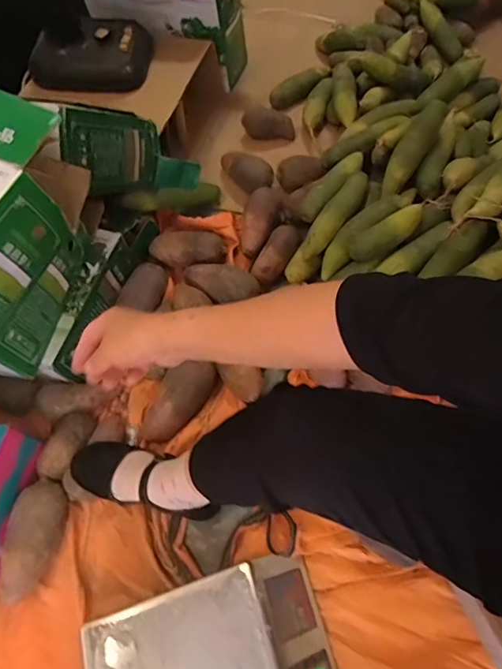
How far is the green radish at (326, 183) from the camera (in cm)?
98.5
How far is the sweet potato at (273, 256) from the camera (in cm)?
97.6
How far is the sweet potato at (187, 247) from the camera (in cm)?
98.1
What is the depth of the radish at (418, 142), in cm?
92.2
